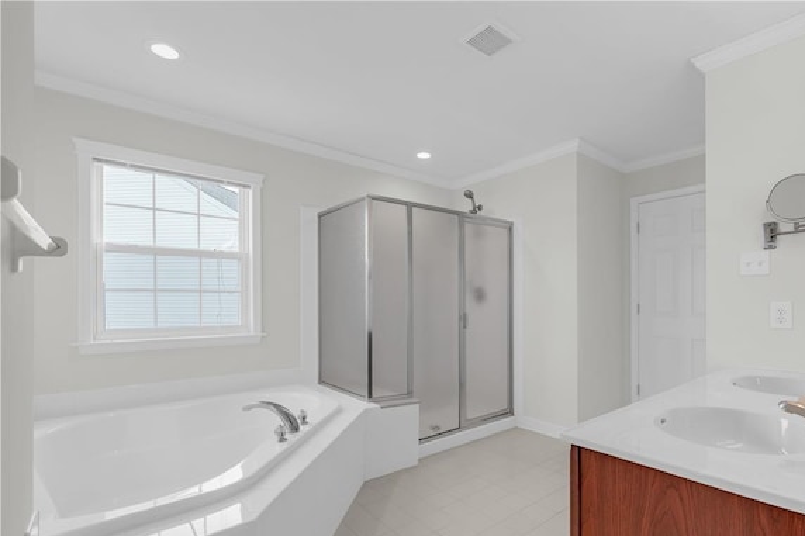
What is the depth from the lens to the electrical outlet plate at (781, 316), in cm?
190.6
